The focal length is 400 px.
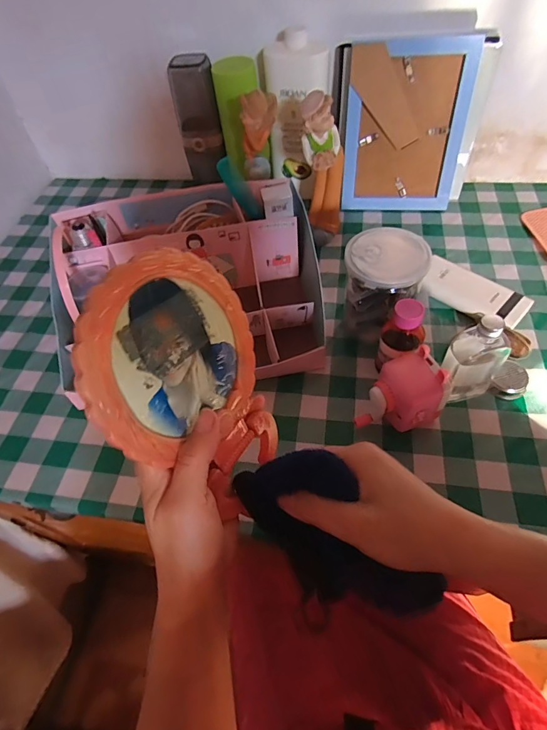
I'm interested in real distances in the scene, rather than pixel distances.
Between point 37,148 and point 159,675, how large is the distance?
0.852 meters

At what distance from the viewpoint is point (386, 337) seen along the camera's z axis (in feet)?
1.422

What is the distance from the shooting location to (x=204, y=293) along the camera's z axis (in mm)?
270

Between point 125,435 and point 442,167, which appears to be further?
point 442,167

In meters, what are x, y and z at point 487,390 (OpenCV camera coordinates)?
(0.239, 0.028, 0.448)

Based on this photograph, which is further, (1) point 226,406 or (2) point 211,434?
(1) point 226,406

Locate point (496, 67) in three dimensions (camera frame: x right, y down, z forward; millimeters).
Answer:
(296, -394, 532)

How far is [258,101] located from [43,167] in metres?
0.494

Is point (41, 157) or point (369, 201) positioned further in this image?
point (41, 157)

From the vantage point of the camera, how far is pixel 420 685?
465mm

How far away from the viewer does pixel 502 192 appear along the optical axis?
654 mm

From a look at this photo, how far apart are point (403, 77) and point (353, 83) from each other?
6.6 centimetres

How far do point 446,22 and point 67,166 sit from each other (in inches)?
26.49

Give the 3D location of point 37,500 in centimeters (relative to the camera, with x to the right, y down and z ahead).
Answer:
(-25.0, 14.4, 42.6)

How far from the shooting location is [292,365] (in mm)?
479

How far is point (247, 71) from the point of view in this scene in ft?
1.793

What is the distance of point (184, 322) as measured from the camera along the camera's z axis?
0.843 feet

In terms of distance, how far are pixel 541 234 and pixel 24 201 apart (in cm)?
85.6

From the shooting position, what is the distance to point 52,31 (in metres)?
0.614

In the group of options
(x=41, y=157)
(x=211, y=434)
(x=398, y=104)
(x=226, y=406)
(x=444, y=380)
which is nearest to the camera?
(x=211, y=434)

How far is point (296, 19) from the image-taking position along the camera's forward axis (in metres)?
0.538

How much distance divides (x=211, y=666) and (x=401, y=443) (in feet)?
0.875

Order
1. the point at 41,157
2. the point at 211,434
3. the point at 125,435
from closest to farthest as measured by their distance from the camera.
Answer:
the point at 125,435
the point at 211,434
the point at 41,157
